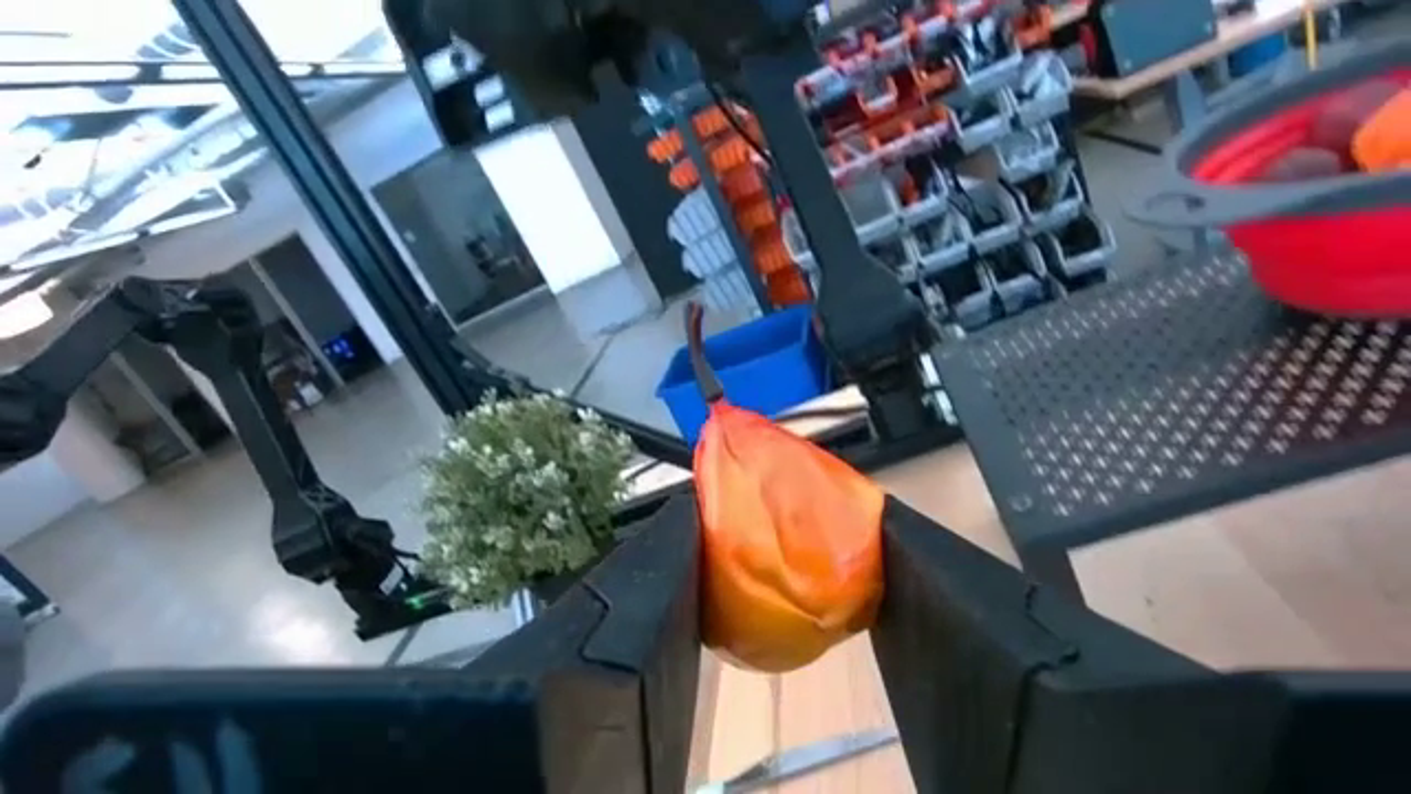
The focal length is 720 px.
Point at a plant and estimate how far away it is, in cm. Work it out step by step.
Position in the image: (525, 486)
Edge pixels: (424, 500), (618, 500)
Span in the image = 618 − 424 = 194 px
Physical span ≈ 14.6 cm
Distance = focal length × physical span / span in the image = 720 × 14.6 / 194 = 54.2 cm
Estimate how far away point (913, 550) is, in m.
0.083
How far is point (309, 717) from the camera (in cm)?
3.5
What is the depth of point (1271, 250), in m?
0.304
